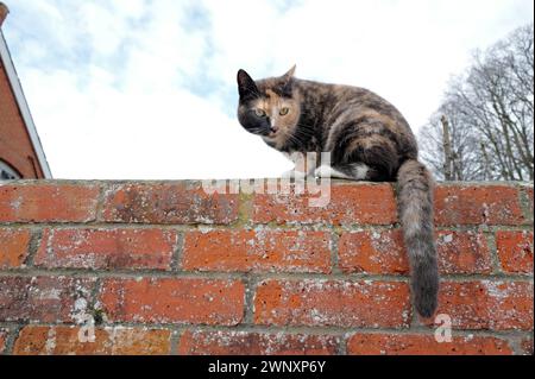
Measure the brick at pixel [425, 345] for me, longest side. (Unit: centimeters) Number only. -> 21.5
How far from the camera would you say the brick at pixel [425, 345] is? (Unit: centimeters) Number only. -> 74.2
